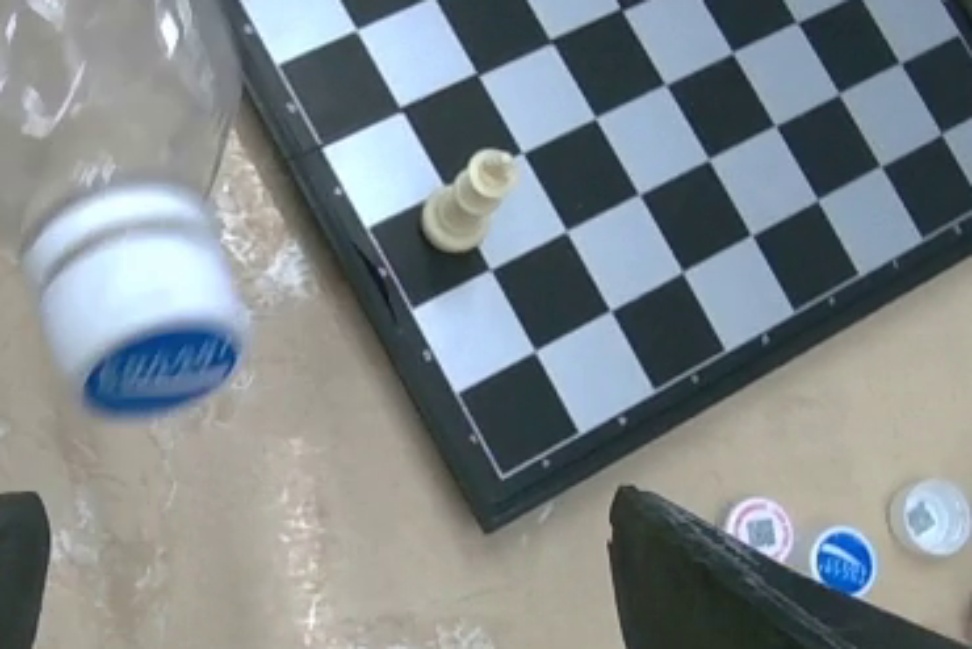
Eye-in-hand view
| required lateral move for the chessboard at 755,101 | right |
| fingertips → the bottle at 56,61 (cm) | 8.0 |
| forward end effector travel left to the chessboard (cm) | 28.4 |
